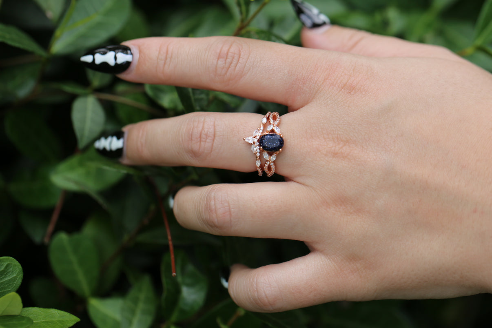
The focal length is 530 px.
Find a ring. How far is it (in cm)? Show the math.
Location: (267, 142)
Opposite edges: (261, 176), (270, 112)
Size in pixels = sqrt((270 - 261)^2 + (176 - 112)^2) = 65 px
Real size: about 1.9 cm
Depth = focal length * real size / size in pixels = 530 * 1.9 / 65 = 15.5 cm
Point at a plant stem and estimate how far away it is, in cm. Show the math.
Location: (128, 103)
Opposite edges: (93, 92), (165, 114)
Size in pixels = sqrt((165 - 93)^2 + (114 - 92)^2) = 75 px
Real size: about 2.6 cm
Depth = focal length * real size / size in pixels = 530 * 2.6 / 75 = 18.4 cm
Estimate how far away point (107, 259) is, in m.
0.188
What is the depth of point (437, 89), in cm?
16.2
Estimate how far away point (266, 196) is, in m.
0.151
